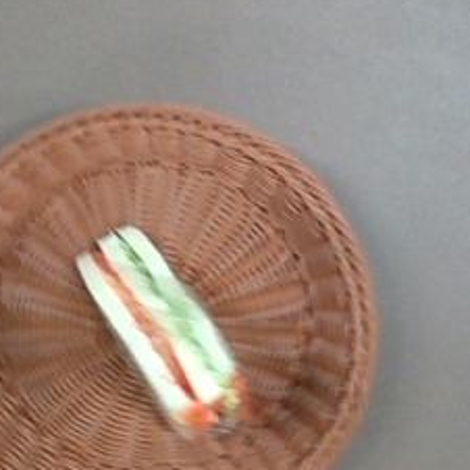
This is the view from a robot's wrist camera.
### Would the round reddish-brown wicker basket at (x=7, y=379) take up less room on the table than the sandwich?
no

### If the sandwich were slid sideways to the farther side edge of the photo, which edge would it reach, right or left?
right

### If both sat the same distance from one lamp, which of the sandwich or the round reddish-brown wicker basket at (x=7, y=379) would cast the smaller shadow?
the sandwich

